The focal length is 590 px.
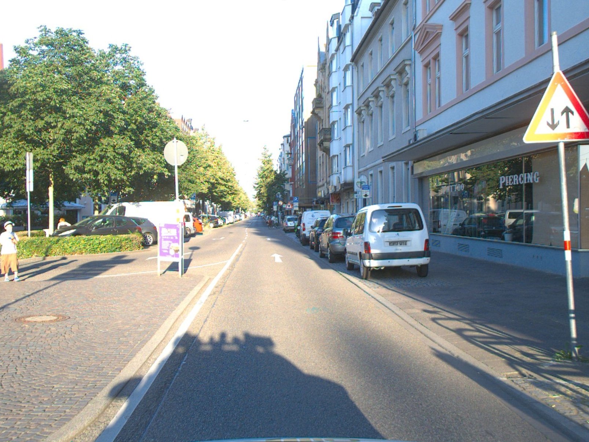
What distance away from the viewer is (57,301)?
10.4 m

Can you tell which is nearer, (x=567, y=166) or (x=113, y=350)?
(x=113, y=350)

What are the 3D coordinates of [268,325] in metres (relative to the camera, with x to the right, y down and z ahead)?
(-0.38, 1.44, 8.61)

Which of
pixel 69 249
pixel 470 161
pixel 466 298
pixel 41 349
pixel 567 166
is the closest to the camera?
pixel 41 349

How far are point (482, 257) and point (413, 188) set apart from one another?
8.53 meters

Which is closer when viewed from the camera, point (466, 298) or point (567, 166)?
point (466, 298)

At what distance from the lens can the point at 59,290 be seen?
1210 cm

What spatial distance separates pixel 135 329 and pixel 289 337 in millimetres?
2094

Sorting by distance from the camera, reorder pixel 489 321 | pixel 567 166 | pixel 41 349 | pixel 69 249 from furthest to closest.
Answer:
pixel 69 249
pixel 567 166
pixel 489 321
pixel 41 349

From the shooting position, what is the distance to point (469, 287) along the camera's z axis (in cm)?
1246

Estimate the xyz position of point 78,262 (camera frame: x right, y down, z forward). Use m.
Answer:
(-7.19, 1.31, 19.64)

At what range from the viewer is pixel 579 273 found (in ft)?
42.6

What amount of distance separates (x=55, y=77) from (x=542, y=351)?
924 inches

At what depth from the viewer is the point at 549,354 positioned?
22.1ft

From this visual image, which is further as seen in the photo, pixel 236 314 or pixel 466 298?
pixel 466 298

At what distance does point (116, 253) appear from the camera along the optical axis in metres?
23.1

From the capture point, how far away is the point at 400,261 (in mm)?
14414

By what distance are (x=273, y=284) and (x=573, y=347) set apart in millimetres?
8012

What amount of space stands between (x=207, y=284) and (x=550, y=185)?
8.51 metres

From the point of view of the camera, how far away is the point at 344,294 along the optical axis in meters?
12.3

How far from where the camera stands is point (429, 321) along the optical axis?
913cm

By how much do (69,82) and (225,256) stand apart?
12.8m

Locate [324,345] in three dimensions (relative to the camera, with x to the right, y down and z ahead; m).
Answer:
(0.36, 1.45, 7.28)
